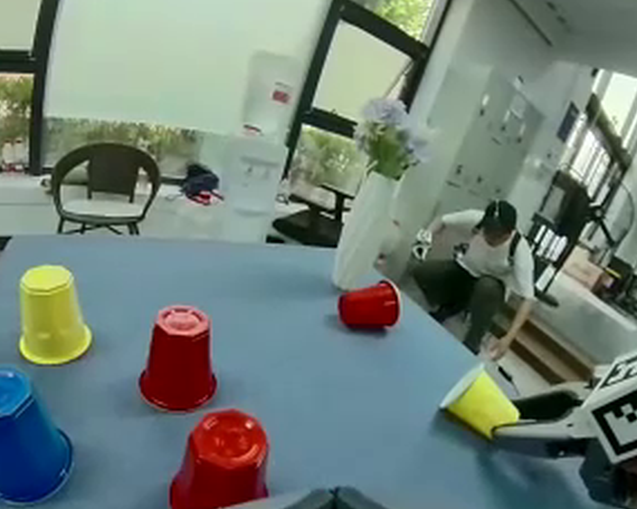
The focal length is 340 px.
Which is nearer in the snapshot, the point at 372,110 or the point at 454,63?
the point at 372,110

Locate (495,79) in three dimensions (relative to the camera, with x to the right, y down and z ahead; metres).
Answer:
(1.251, -1.330, 2.248)

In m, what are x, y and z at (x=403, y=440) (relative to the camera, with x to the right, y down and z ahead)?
(0.091, 0.196, 0.314)

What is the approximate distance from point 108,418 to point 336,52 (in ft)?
9.224

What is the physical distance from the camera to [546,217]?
3.840 m

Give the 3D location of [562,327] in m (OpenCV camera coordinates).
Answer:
(2.317, 0.599, 2.716)

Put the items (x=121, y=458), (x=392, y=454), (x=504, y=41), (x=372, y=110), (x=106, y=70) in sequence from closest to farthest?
(x=121, y=458)
(x=392, y=454)
(x=372, y=110)
(x=106, y=70)
(x=504, y=41)

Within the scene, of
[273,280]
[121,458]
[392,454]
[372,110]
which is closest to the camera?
[121,458]

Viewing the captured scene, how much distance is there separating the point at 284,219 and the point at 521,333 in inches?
83.58

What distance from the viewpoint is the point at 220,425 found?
18.9 centimetres

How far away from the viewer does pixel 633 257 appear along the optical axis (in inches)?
194.28

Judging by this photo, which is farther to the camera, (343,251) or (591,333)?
(591,333)

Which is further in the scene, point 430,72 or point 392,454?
point 430,72

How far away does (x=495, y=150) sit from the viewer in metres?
2.558

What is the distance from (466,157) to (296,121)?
4.228 ft

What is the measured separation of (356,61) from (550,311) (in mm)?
2952

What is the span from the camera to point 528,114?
2542 millimetres

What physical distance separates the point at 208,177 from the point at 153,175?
0.620m

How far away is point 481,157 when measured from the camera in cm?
252.8

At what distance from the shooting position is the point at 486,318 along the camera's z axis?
77.56 inches

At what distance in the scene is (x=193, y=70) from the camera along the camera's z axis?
6.863ft

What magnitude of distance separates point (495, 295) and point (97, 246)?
206.3 centimetres

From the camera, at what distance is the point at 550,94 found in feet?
10.391
